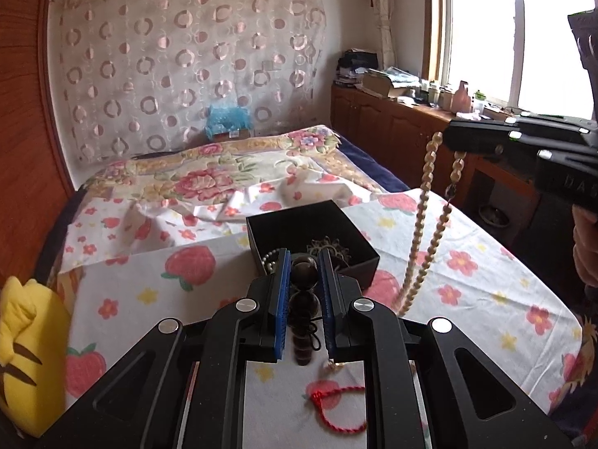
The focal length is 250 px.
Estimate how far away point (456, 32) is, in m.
1.435
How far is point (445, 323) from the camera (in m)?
0.065
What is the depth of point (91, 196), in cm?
83.0
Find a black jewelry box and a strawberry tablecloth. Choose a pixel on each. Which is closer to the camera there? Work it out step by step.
Black jewelry box: pixel (304, 232), depth ≈ 36.2 cm
Strawberry tablecloth: pixel (148, 283), depth ≈ 28.4 cm
Comparison: 28.4 < 36.2
Answer: strawberry tablecloth
